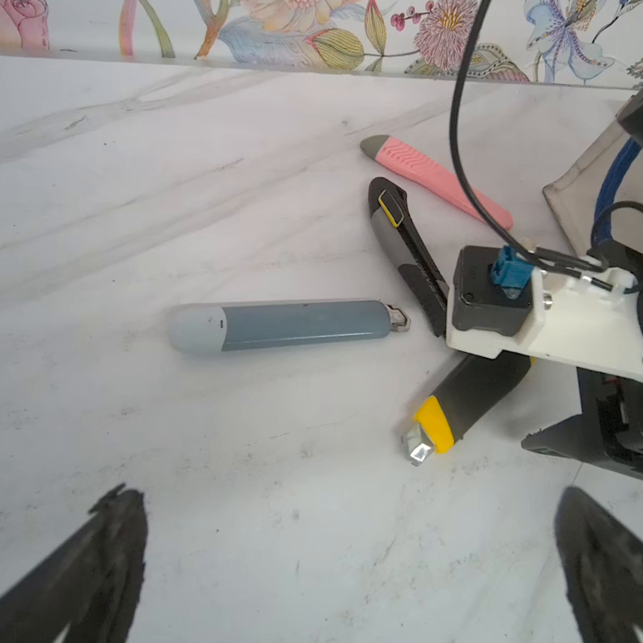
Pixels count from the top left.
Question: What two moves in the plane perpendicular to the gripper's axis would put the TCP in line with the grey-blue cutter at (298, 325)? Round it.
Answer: 0.04 meters to the left; 0.06 meters down.

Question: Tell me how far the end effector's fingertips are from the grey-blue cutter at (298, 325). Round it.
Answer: 0.19 meters.

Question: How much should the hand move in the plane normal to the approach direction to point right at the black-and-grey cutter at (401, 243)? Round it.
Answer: 0.04 meters to the right; 0.04 meters down.

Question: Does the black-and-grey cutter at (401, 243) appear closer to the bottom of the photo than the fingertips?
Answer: No.

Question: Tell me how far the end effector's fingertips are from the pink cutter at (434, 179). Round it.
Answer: 0.33 meters.

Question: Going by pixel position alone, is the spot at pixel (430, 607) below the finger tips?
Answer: Yes.

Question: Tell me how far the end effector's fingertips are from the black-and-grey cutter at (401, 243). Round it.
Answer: 0.25 meters.

